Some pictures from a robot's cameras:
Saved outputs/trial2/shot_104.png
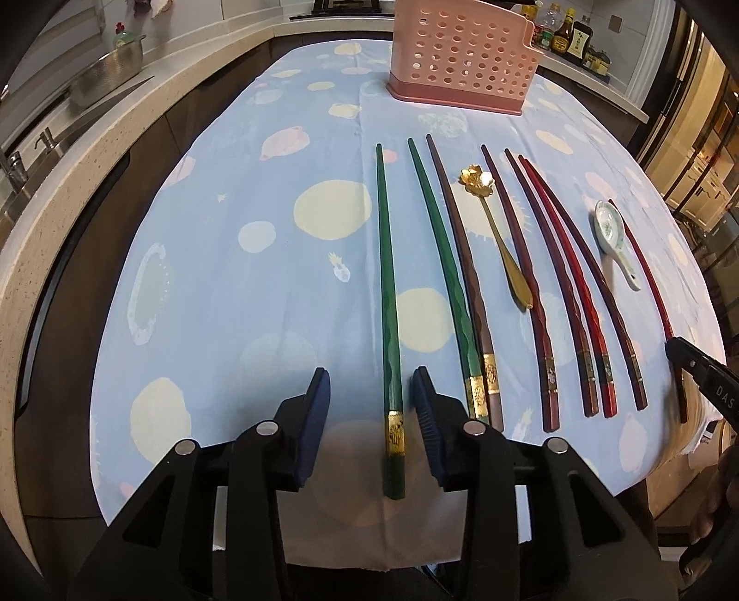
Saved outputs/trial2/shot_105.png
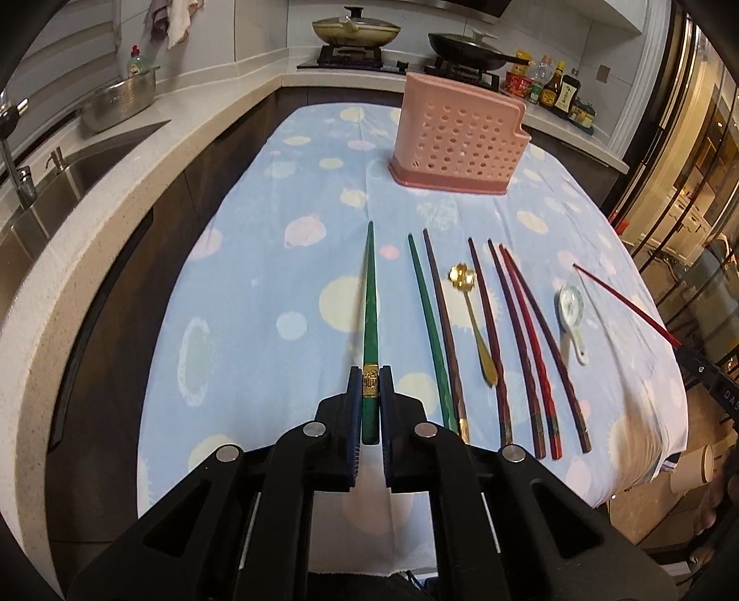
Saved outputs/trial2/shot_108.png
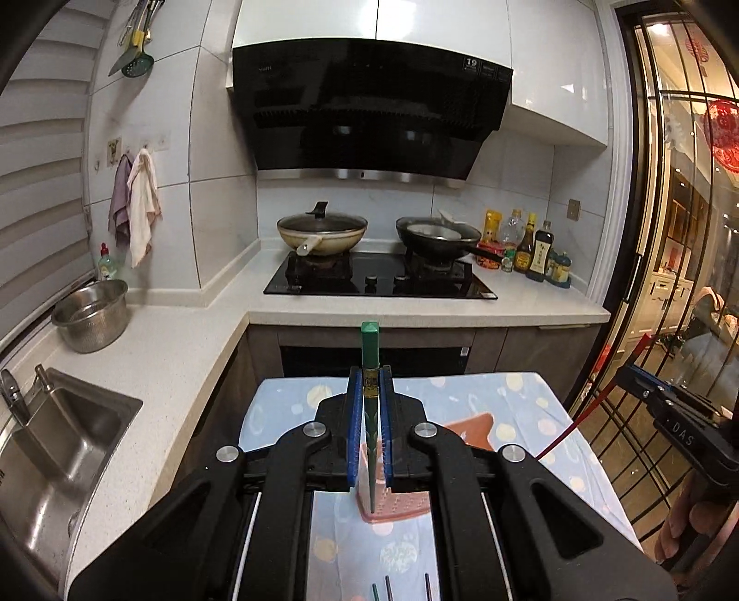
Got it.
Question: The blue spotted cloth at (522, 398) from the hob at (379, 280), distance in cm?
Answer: Roughly 60.2 cm.

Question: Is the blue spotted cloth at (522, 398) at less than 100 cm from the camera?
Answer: Yes.

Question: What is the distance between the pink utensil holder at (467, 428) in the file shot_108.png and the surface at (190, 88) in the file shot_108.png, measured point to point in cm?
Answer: Roughly 94.3 cm.

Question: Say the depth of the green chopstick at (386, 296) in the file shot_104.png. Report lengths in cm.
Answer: Roughly 14.8 cm.

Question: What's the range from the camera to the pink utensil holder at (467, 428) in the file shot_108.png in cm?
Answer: Roughly 35.1 cm.

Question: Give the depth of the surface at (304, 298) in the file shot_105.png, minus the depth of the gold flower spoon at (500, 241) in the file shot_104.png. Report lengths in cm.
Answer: 6.1 cm.

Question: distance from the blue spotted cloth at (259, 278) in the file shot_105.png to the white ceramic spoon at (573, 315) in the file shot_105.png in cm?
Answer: Roughly 32.7 cm.

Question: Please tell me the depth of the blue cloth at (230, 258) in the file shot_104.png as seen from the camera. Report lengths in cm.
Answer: Roughly 15.5 cm.

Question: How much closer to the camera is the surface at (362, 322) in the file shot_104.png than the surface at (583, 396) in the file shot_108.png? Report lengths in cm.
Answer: 87.7 cm.

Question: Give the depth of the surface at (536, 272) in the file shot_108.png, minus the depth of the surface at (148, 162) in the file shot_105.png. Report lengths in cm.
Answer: 84.3 cm.

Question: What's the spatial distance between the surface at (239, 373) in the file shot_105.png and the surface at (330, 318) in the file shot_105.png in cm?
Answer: Roughly 8.4 cm.

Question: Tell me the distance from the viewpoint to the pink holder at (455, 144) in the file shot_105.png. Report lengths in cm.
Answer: Roughly 30.6 cm.

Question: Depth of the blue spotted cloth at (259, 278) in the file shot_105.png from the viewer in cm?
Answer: Roughly 24.0 cm.

